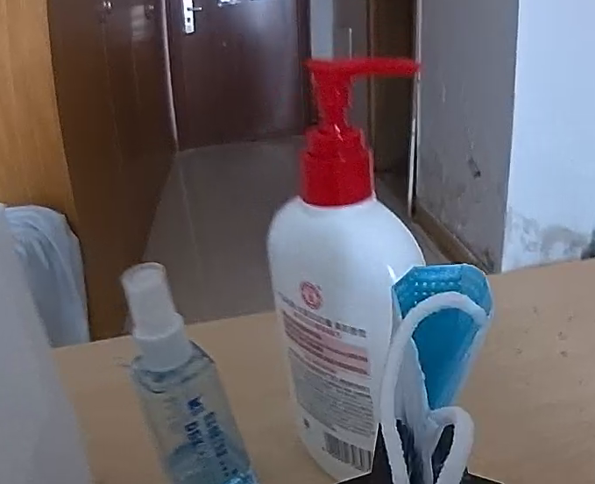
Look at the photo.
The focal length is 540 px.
(1) Of the spot at pixel <277, 1> and the spot at pixel <236, 238>, which sits deeper in the scene?
Solution: The spot at pixel <277, 1>.
(2) Estimate the distance between the camera and the spot at pixel <530, 185>.
Solution: 1.53 metres.
(3) I'd like the distance from the camera to the spot at pixel <301, 134>.
Solution: 4.03 metres.
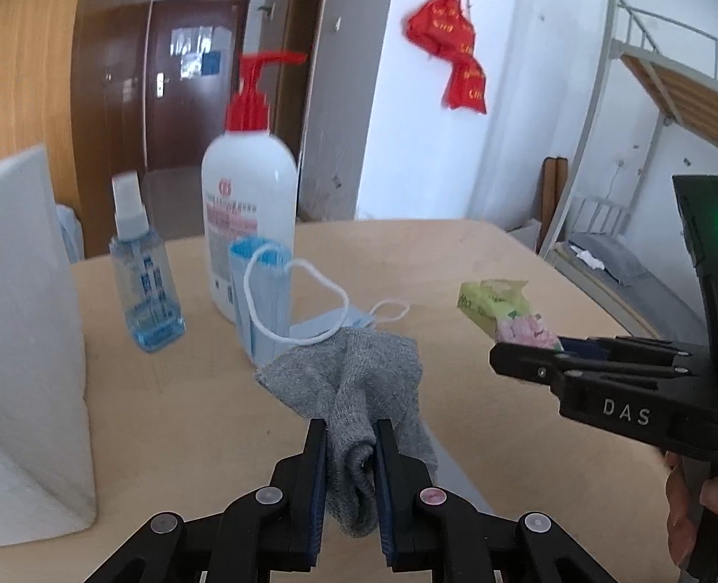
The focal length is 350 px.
(4) Of the spot at pixel <189, 448> and the spot at pixel <292, 482>, which sits deeper in the scene?
Solution: The spot at pixel <189, 448>.
(5) Estimate the distance between the camera and the spot at pixel <276, 362>.
Solution: 0.13 metres.
(6) I'd like the distance from the camera to the spot at pixel <365, 500>.
Solution: 0.10 metres.
